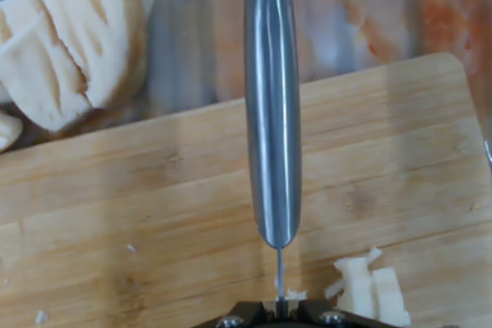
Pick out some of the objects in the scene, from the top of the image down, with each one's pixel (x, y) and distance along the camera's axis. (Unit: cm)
white vegetable piece: [388, 293]; 28.9 cm
white vegetable piece: [357, 297]; 29.0 cm

